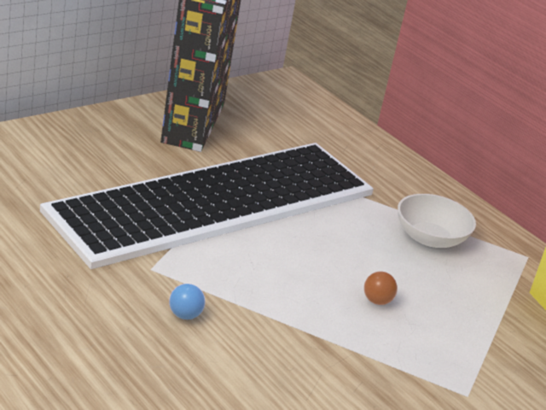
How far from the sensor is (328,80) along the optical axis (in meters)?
3.503

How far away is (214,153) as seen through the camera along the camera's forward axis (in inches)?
62.59

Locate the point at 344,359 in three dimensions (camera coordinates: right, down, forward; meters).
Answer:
(0.079, 0.170, 1.257)

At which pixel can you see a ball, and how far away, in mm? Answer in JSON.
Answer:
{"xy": [187, 301], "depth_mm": 1244}

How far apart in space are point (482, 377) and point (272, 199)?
1.224 feet

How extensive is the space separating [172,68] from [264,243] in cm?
28.3

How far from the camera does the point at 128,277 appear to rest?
4.321 ft

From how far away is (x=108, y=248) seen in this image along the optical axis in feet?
4.365

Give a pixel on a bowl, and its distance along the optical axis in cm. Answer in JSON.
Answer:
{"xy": [435, 219], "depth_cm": 152.2}

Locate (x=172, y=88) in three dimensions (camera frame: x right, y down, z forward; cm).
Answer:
(-13.6, -15.8, 154.2)

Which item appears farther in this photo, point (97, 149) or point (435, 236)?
point (97, 149)

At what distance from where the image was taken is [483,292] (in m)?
1.410

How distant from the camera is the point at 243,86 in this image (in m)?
1.779

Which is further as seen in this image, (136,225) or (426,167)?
(426,167)

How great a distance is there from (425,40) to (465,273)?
25.70 inches

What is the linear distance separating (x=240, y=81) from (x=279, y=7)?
14.5 centimetres

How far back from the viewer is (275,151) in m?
1.623

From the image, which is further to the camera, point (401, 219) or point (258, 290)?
point (401, 219)

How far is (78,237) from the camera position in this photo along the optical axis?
4.407 ft
